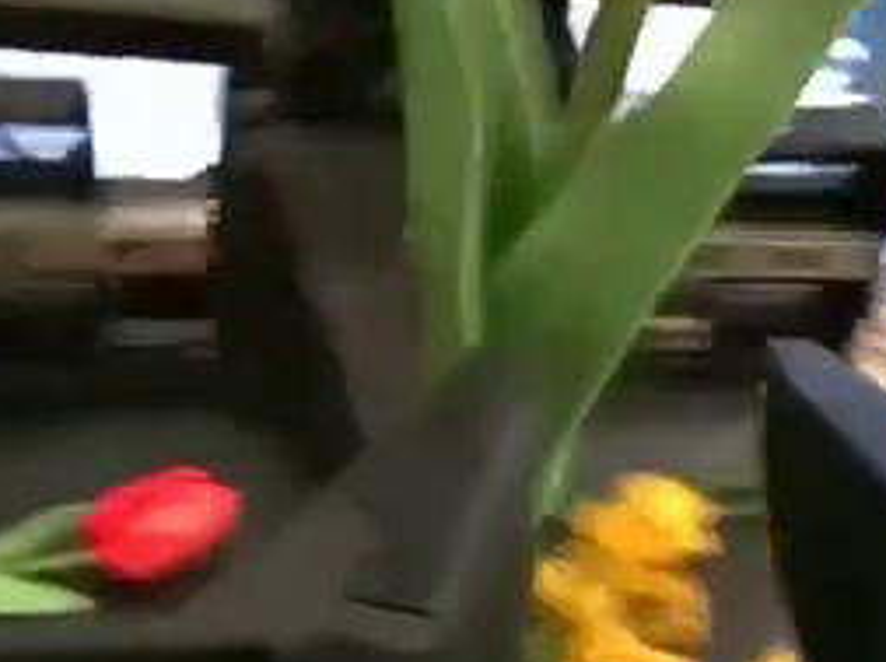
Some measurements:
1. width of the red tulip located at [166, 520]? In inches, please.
approx. 1.5 inches
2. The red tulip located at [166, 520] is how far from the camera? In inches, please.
approx. 16.5 inches
